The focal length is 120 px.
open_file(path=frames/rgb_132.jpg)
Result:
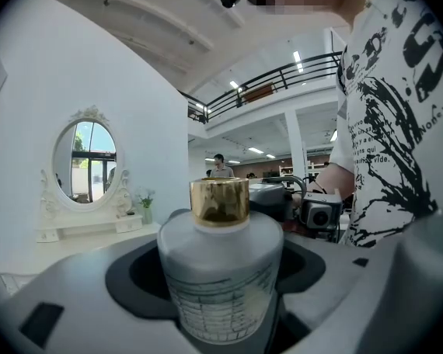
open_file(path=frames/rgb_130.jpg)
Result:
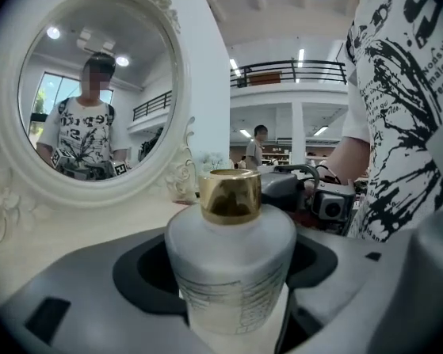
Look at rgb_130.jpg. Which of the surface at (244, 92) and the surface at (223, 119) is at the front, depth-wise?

the surface at (223, 119)

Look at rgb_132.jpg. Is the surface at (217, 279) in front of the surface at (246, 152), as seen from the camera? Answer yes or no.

yes

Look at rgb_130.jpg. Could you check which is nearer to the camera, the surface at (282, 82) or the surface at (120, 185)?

the surface at (120, 185)

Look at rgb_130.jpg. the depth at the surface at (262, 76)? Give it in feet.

8.1 feet

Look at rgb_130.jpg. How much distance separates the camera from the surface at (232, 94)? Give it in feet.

8.9 feet

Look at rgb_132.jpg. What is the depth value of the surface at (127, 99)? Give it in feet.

2.3 feet

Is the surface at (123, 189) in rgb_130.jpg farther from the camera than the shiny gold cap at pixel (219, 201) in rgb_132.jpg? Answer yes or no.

yes

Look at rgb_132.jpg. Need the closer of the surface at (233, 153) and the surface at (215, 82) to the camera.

the surface at (215, 82)

